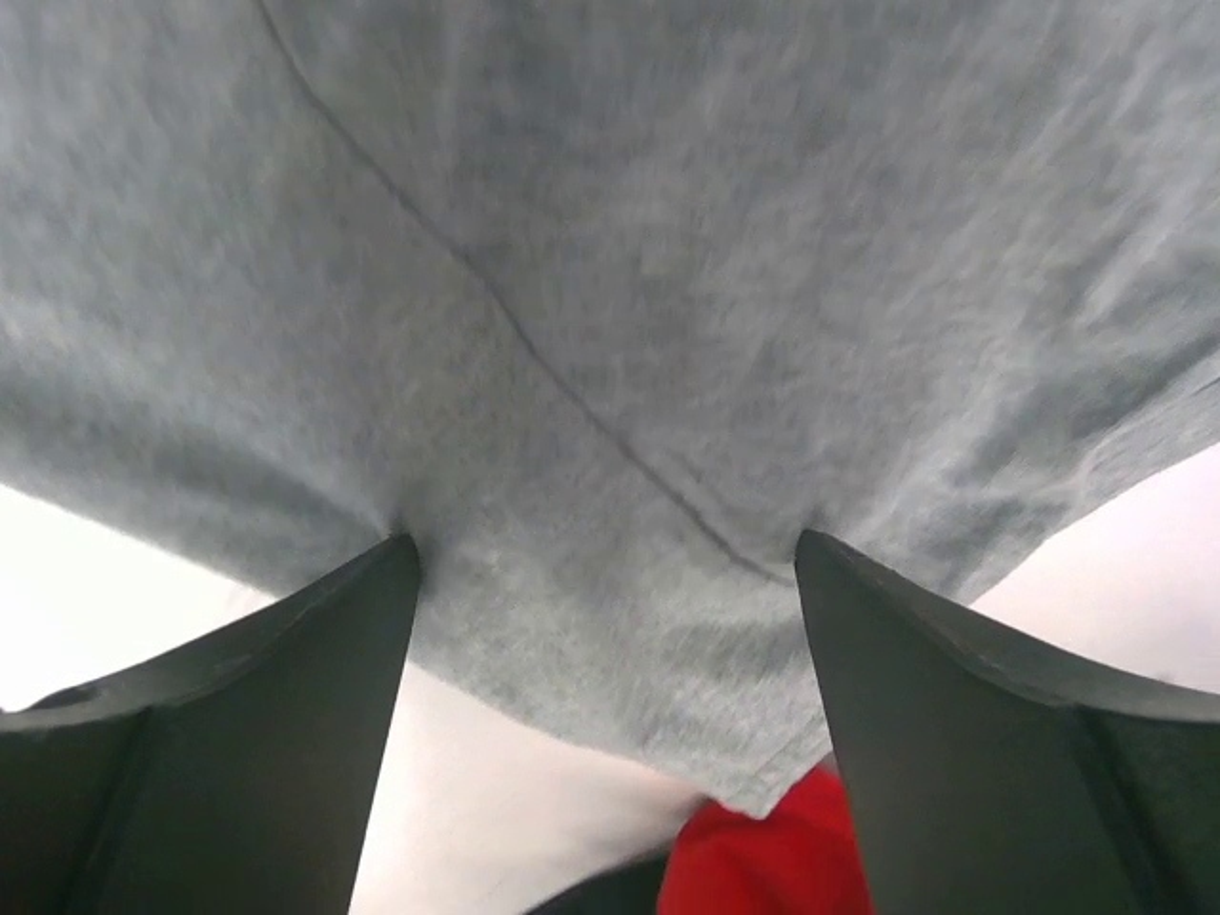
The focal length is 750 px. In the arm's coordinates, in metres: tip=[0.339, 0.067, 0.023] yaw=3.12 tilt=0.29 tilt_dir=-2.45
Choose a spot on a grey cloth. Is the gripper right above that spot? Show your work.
Grey cloth: pixel (630, 286)
Spot straight below the gripper: (600, 539)
Offset right in the picture ≈ 0.007 m
Offset up in the picture ≈ 0.053 m
Picture right, in the arm's axes = (cos(yaw), sin(yaw)) = (cos(3.12), sin(3.12)) = (-1.000, 0.022)
Picture up, in the arm's axes = (-sin(yaw), cos(yaw)) = (-0.022, -1.000)
Move = offset right × picture right + offset up × picture up = 0.007 × (-1.000, 0.022) + 0.053 × (-0.022, -1.000) = (-0.008, -0.053) m
Goal = tip + move = (0.339, 0.067) + (-0.008, -0.053) = (0.331, 0.014) m
Length of the move = √((-0.008)² + (-0.053)²) = 0.054 m
Lined up (within 0.02 m)? 0.054 ≥ 0.02, so no
